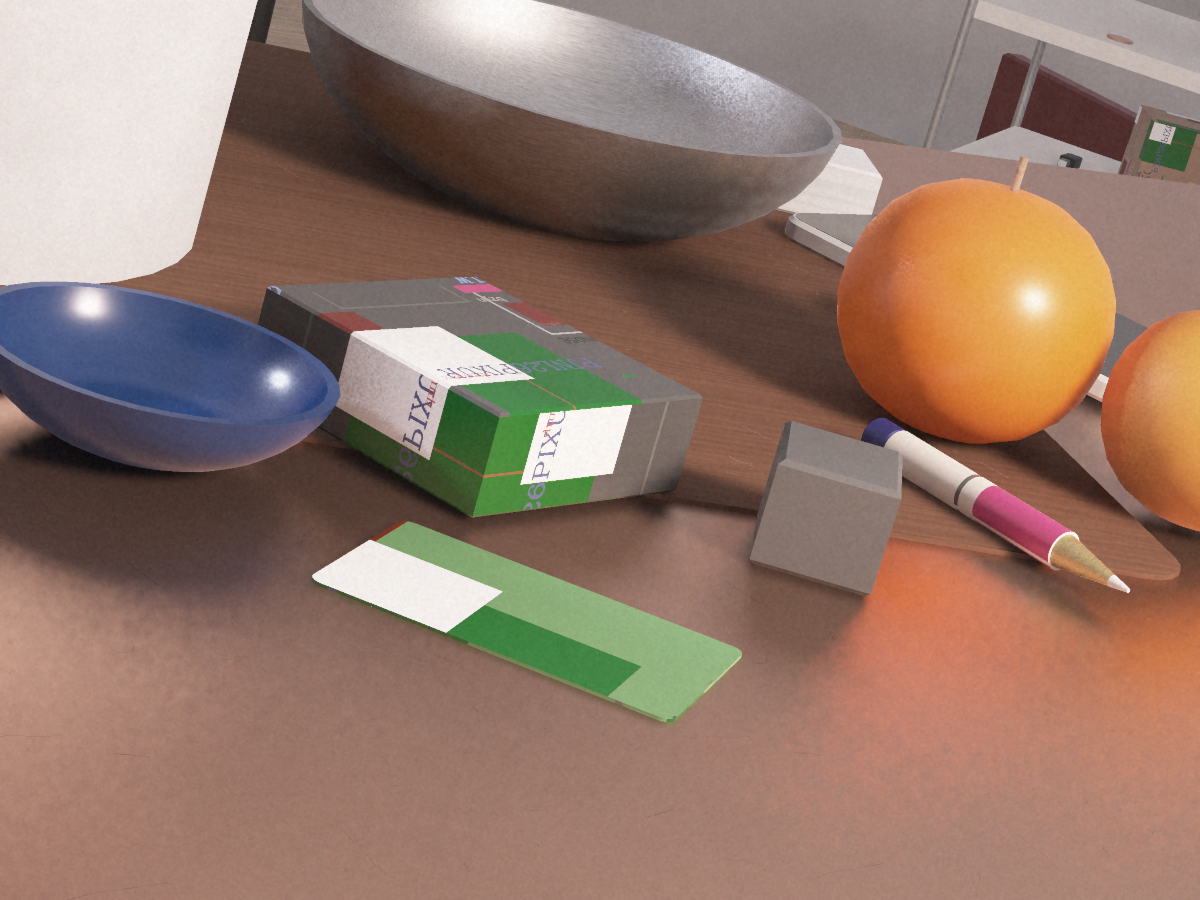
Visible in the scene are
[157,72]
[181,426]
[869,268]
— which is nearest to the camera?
[181,426]

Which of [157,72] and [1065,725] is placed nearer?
[1065,725]

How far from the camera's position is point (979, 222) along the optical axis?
87.5cm

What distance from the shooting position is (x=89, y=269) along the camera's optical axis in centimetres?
82.8

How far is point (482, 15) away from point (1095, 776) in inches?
19.29

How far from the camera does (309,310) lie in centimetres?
77.1

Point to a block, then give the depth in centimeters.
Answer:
(828, 508), 76.1 centimeters

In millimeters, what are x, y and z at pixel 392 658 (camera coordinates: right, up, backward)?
(-43, -43, -655)

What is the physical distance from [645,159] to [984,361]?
140 millimetres

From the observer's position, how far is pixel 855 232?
108.5 cm

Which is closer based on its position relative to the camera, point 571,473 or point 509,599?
point 509,599

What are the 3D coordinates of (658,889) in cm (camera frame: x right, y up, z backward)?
(1.1, -8.2, -58.6)

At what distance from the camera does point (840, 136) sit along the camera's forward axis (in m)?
1.032

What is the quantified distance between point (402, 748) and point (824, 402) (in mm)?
322

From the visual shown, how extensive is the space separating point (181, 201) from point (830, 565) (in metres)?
0.214

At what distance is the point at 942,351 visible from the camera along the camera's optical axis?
871 millimetres

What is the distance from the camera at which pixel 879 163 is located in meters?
1.252

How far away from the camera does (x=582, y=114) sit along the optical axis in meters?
1.106
